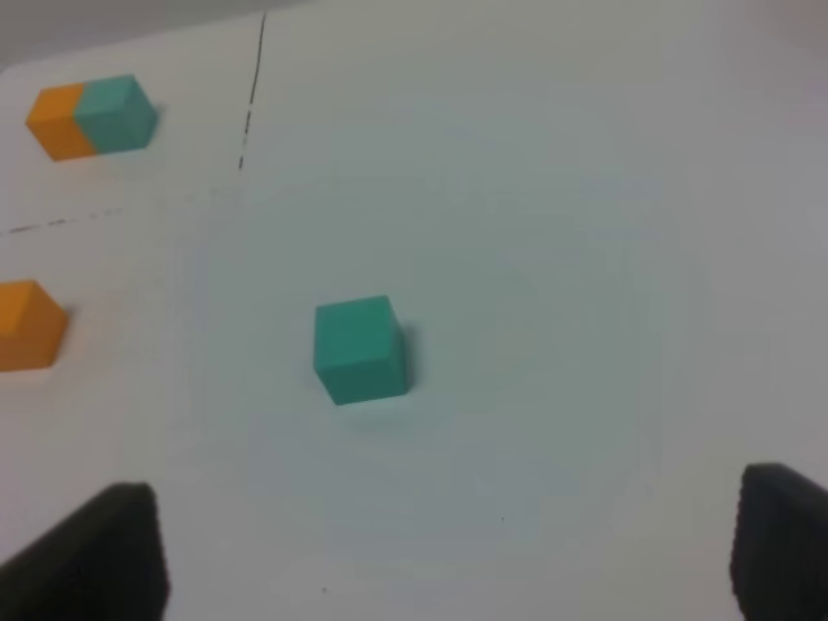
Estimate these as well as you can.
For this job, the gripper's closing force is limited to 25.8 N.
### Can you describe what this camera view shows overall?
The view looks down on a pale, mostly empty surface with a few plain orange and teal cubes on it. One teal cube sits alone near the middle, while an orange and a teal cube are side by side at the upper left and another orange cube is at the left edge. Two dark, blurry gripper fingers show at the bottom corners.

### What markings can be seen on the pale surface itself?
It has thin, broken dark lines toward the upper left and a few small dark specks.

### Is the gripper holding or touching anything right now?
No, the gripper's fingers are apart with nothing between them that they are holding or touching.

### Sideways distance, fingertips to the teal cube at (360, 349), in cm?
Left by 3.0 cm

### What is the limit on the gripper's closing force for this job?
The closing force is limited to 25.8 N.

